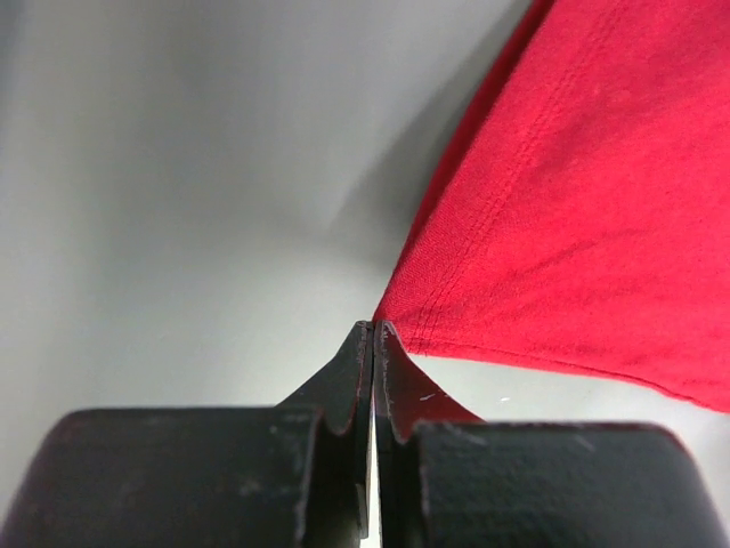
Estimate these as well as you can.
distance from the spot at (470, 340) to the spot at (132, 117) (m):
0.144
camera depth of the spot at (560, 280) (m):
0.184
depth of the spot at (664, 419) (m):
0.270
farther from lens, the spot at (132, 117) or the spot at (470, 340):
spot at (470, 340)
